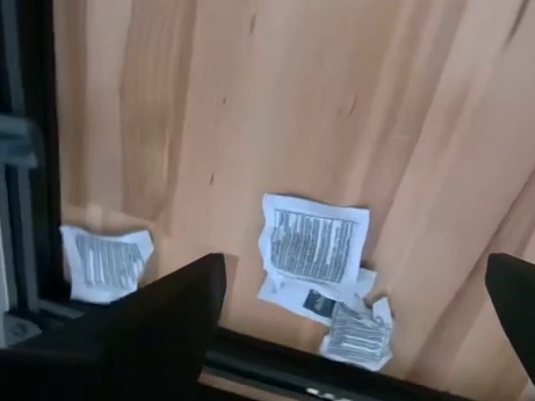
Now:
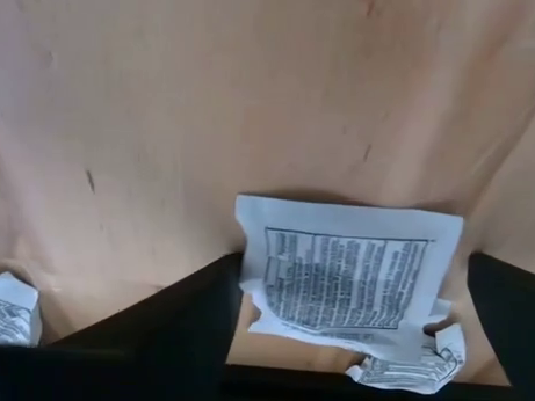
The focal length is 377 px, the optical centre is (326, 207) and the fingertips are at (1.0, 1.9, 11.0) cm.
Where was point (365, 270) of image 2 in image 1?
[322, 237]
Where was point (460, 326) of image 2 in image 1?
[387, 301]
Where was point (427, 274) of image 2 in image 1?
[355, 243]
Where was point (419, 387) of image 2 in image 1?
[367, 361]
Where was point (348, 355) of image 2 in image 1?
[321, 329]
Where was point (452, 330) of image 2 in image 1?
[382, 304]
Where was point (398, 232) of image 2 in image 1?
[338, 216]
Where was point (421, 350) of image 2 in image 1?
[361, 313]
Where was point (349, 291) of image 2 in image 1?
[314, 251]
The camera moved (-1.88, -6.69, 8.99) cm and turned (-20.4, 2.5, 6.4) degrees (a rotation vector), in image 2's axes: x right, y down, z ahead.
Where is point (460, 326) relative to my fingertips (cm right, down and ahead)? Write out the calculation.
Match in image 1: (387, 301)
Lens distortion: small
With the camera's turn undone = (387, 301) rotated by (20.4, -2.5, -6.4) degrees = (371, 159)
Shift in y = 159 − 326 = -167 px
Pixels from centre = 159 − 207 = -48 px
Depth = (focal length × move down − pixels from centre × move ahead) ÷ shift = (377 × (-6.69) − (-48) × 8.99) ÷ (-167) = (-2522.13 − (-431.52)) ÷ (-167) = -2090.61 ÷ (-167) = 12.5 cm
Right of the camera = (x − centre x) × depth ÷ focal length = (460 − 326) × 12.5 ÷ 377 = 4.4 cm
Down from the camera = (y − centre y) × depth ÷ focal length = (326 − 207) × 12.5 ÷ 377 = 3.9 cm
From the fingertips = (right, down, depth) − fingertips = (4.4, 3.9, 12.5) − (1.0, 1.9, 11.0) = (3.4, 2.0, 1.5) cm
Is that point where the fingertips would close? no
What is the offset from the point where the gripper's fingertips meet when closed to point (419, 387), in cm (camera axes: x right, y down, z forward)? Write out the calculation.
Match in image 1: (367, 361)
Lens distortion: small
With the camera's turn undone = (367, 361) rotated by (20.4, -2.5, -6.4) degrees = (356, 215)
Shift in y = 215 − 387 = -172 px
Pixels from centre = 215 − 207 = 8 px
Depth = (focal length × move down − pixels from centre × move ahead) ÷ shift = (377 × (-6.69) − 8 × 8.99) ÷ (-172) = (-2522.13 − 71.92) ÷ (-172) = -2594.05 ÷ (-172) = 15.1 cm
Right of the camera = (x − centre x) × depth ÷ focal length = (419 − 326) × 15.1 ÷ 377 = 3.7 cm
Down from the camera = (y − centre y) × depth ÷ focal length = (387 − 207) × 15.1 ÷ 377 = 7.2 cm
From the fingertips = (right, down, depth) − fingertips = (3.7, 7.2, 15.1) − (1.0, 1.9, 11.0) = (2.7, 5.3, 4.1) cm
Is that point where the fingertips would close? no
